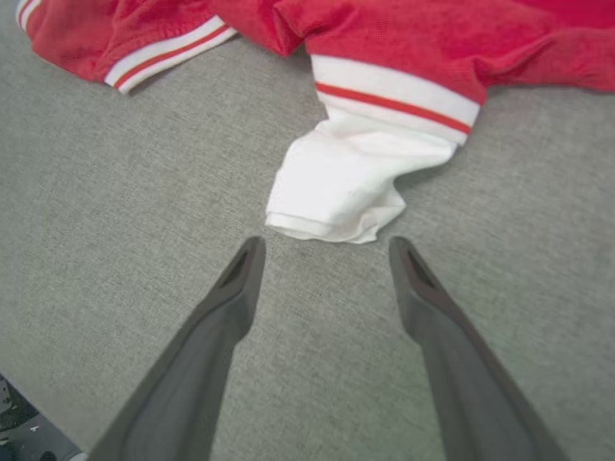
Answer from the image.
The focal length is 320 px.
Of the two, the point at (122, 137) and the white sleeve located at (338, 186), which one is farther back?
The point at (122, 137) is further.
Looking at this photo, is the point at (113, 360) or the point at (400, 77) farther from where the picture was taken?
The point at (113, 360) lies farther out.
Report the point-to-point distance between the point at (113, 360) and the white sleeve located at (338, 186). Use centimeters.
About 13.8 centimetres apart.
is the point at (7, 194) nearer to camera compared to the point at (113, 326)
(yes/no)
no
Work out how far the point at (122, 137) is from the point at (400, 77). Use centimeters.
Close to 14.3 centimetres.
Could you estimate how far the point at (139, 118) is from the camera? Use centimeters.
I'd estimate 16.7 centimetres.
